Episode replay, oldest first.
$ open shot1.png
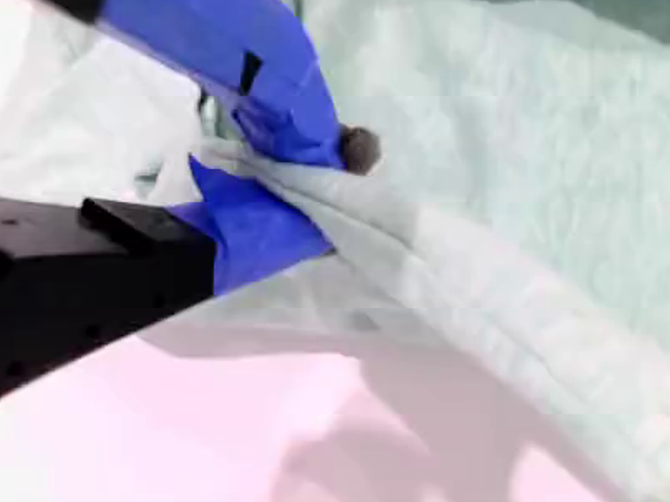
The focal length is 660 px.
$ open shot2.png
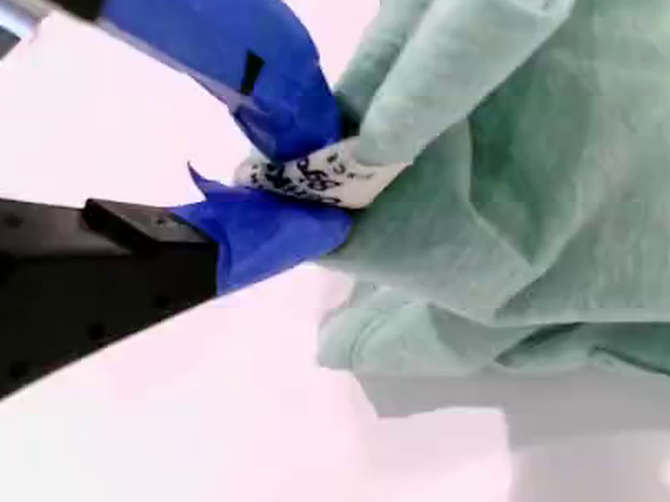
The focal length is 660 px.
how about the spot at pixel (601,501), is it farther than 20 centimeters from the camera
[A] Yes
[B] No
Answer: [B] No
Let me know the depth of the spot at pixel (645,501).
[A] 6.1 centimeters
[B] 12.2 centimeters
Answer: [B] 12.2 centimeters
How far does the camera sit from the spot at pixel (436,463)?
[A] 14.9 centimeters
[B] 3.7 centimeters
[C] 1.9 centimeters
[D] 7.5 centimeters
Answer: [A] 14.9 centimeters
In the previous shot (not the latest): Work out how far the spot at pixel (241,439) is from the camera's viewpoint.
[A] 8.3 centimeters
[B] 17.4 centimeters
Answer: [B] 17.4 centimeters
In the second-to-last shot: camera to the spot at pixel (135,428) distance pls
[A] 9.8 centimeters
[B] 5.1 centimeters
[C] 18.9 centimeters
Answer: [C] 18.9 centimeters
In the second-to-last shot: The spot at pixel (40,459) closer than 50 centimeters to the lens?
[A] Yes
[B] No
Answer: [A] Yes
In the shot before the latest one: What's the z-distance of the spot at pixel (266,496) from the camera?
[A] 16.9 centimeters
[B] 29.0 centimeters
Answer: [A] 16.9 centimeters
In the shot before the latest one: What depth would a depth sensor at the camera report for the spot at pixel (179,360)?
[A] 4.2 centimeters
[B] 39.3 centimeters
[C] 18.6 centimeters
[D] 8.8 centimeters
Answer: [C] 18.6 centimeters
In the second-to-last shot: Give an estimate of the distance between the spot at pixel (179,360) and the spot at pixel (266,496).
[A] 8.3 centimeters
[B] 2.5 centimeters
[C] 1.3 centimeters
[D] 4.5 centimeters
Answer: [D] 4.5 centimeters
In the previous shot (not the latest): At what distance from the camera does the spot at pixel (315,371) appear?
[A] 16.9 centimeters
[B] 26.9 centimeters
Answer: [A] 16.9 centimeters
